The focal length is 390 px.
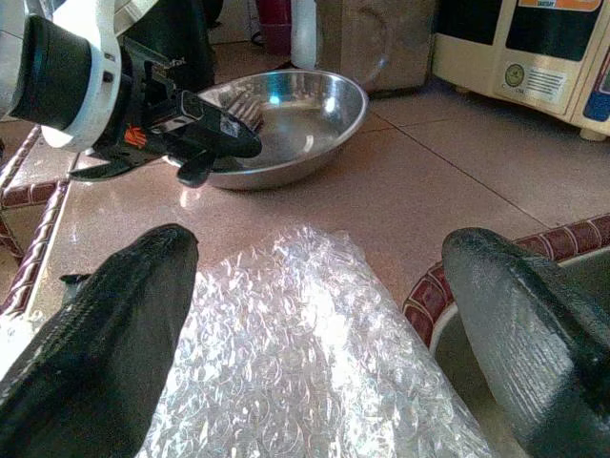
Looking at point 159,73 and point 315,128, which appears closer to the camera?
point 159,73

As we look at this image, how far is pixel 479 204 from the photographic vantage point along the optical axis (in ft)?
0.817

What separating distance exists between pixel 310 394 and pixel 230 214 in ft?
0.505

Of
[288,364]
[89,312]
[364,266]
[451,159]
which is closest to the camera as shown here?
[89,312]

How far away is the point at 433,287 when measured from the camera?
19.1 cm

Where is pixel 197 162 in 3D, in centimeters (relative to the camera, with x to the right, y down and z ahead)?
(-6.9, -3.9, 24.3)

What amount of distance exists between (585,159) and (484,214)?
0.121 m

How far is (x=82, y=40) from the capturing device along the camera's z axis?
6.87 inches

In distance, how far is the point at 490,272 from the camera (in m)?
0.076

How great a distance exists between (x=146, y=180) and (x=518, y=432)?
0.295 meters

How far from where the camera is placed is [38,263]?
8.50 inches

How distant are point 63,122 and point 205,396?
5.59 inches

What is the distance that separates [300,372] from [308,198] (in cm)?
15.0

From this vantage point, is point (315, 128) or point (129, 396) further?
point (315, 128)

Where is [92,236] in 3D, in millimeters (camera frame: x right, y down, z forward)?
(-138, 8, 244)

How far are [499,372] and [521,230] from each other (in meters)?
0.178

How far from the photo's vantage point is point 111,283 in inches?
2.63

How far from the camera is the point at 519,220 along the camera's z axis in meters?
0.232

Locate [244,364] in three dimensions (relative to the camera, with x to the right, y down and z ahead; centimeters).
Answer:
(-2.2, 5.0, 13.6)

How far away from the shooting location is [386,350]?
0.129 metres

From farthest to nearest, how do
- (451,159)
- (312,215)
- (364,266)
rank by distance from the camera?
1. (451,159)
2. (312,215)
3. (364,266)

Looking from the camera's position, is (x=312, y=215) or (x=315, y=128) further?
(x=315, y=128)

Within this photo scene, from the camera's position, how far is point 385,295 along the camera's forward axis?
0.494ft
